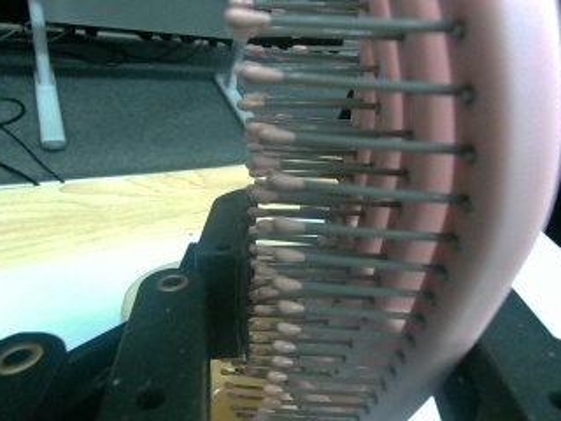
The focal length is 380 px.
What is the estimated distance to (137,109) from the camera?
145.4 centimetres

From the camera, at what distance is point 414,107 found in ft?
0.179

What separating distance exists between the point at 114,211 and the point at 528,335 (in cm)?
30.7

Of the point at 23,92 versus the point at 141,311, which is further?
the point at 23,92

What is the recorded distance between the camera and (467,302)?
59mm

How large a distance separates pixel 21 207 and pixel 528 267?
471mm

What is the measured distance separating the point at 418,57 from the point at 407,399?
0.062 metres

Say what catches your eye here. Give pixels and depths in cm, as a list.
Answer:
- hairbrush (425, 218): 5.8 cm

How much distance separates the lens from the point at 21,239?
270 millimetres

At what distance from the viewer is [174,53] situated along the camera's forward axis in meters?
1.859

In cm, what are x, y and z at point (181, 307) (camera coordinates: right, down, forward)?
(-1.7, 1.7, 6.6)

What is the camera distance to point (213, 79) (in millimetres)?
1783

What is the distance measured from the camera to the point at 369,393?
0.259 ft

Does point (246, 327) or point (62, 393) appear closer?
point (62, 393)

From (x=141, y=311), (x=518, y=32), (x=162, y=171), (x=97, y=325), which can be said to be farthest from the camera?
(x=162, y=171)

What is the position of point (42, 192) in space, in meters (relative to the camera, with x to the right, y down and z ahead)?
(-0.197, -0.015, 0.307)

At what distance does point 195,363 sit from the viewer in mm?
54

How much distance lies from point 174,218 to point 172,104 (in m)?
1.358
